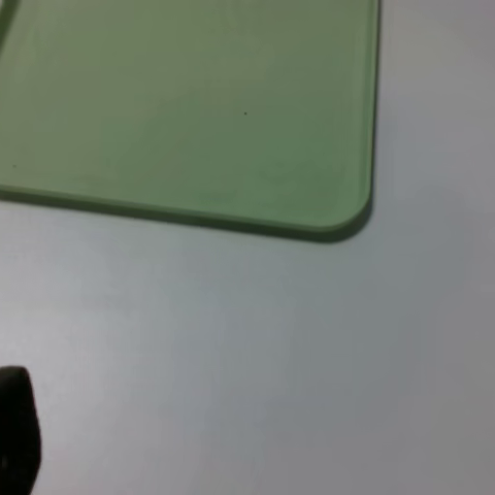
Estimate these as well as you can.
Approach-axis distance from fingertips to the green tray near (217,112), please. Report lengths in inches. Around 11.6 inches forward.
need to line the fingers up with the green tray near (217,112), which way, left or right? left
